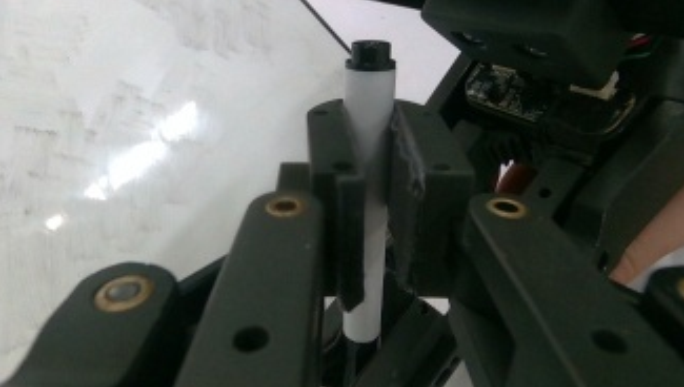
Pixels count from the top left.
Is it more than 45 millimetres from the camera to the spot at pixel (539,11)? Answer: Yes
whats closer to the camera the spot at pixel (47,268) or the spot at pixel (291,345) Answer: Pretty sure it's the spot at pixel (291,345).
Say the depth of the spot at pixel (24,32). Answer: Roughly 189 millimetres.
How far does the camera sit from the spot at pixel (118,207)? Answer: Maybe 189 millimetres.
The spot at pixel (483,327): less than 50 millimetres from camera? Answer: No
